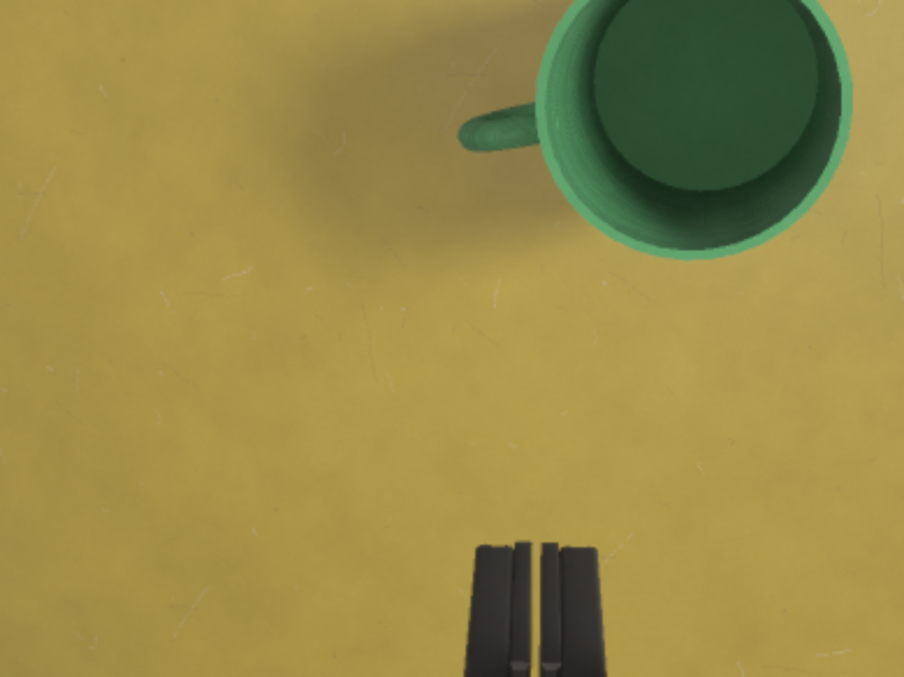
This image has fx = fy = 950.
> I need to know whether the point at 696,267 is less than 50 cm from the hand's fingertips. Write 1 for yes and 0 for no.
1
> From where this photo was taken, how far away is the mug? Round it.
36 cm
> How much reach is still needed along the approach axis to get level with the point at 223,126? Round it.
30 cm
